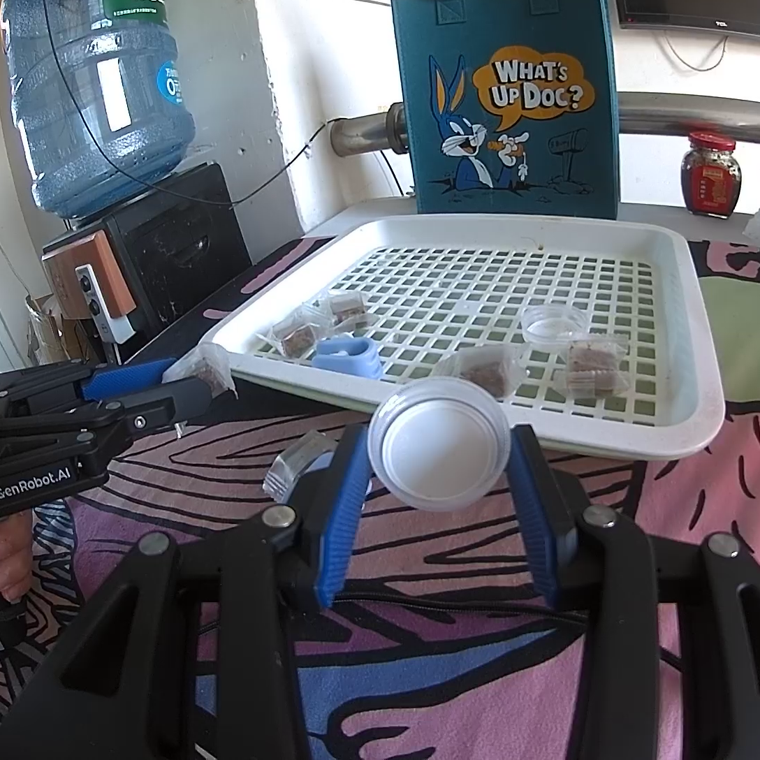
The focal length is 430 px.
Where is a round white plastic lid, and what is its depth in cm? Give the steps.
Location: (438, 439)
Opposite edges: (438, 378), (438, 510)
Span in pixels = 510 - 378 = 132 px
Actual span ≈ 3.9 cm
Distance from the camera = focal length × actual span / span in pixels = 430 × 3.9 / 132 = 12.7 cm
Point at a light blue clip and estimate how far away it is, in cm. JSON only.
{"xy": [348, 354], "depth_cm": 25.1}
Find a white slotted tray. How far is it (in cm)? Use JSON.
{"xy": [446, 285], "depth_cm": 34.4}
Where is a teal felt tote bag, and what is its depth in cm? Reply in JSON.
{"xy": [508, 74], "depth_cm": 43.6}
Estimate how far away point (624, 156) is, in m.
1.397
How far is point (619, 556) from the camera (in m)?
0.063
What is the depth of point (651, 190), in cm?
142.5
